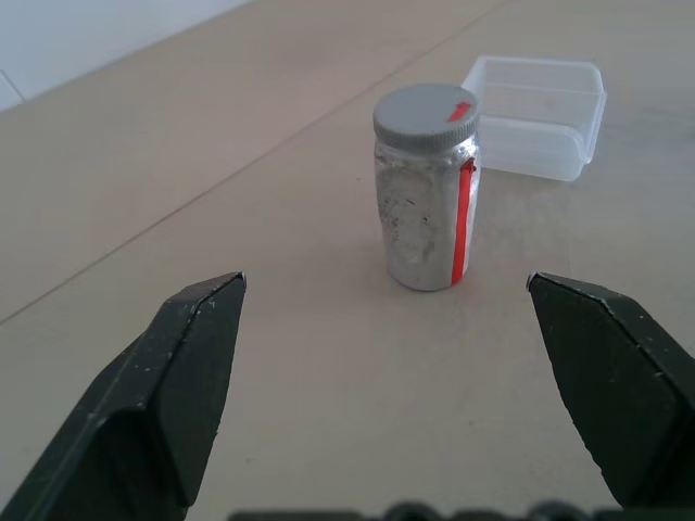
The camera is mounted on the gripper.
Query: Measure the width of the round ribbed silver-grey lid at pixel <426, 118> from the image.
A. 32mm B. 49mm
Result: B.
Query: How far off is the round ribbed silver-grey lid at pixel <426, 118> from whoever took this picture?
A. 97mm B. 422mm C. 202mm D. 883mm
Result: C.
